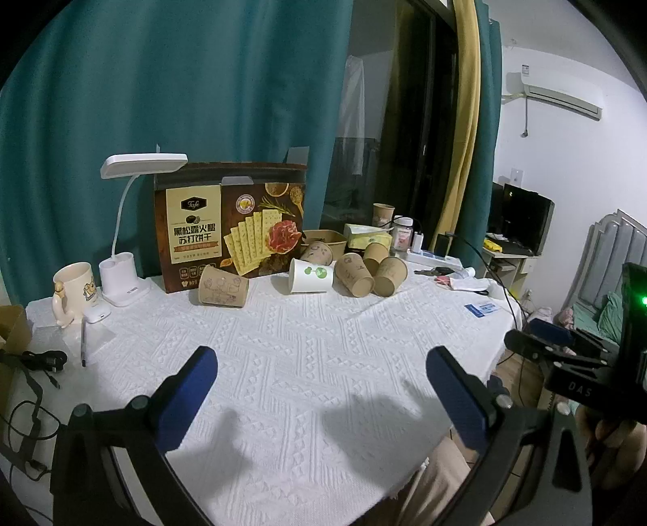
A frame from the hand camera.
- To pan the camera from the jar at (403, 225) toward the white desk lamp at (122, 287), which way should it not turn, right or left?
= right
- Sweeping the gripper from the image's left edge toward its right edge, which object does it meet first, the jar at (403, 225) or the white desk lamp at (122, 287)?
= the white desk lamp
